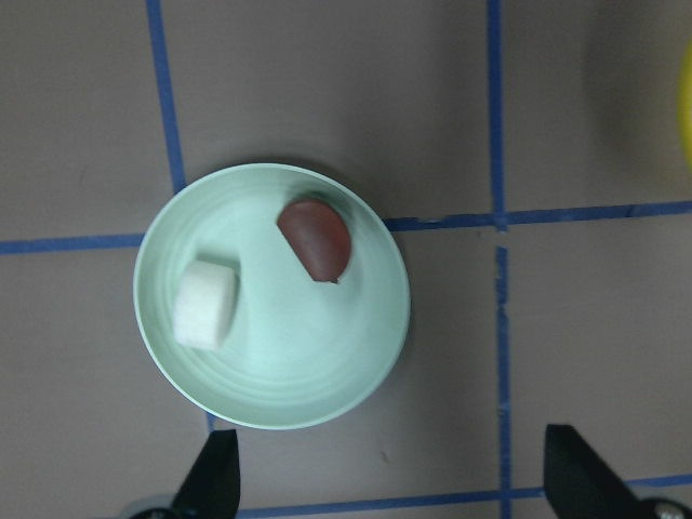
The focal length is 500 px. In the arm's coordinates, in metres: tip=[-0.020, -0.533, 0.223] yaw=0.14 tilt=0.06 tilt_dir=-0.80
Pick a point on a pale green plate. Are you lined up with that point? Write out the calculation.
Pale green plate: pixel (310, 346)
Going straight down, the gripper lands at: (355, 287)
Gap right in the image ~ -0.036 m
Gap up in the image ~ -0.047 m
Image right, in the arm's axes = (cos(yaw), sin(yaw)) = (cos(0.14), sin(0.14)) = (0.990, 0.140)
Image up, in the arm's axes = (-sin(yaw), cos(yaw)) = (-0.140, 0.990)
Move = gap right * image right + gap up * image up = -0.036 * (0.990, 0.140) + (-0.047) * (-0.140, 0.990) = (-0.029, -0.052) m
New position = tip + move = (-0.020, -0.533) + (-0.029, -0.052) = (-0.049, -0.585) m
Length of the move = sqrt((-0.029)**2 + (-0.052)**2) = 0.060 m
Lined up (within 0.02 m)? 0.060 >= 0.02, so no
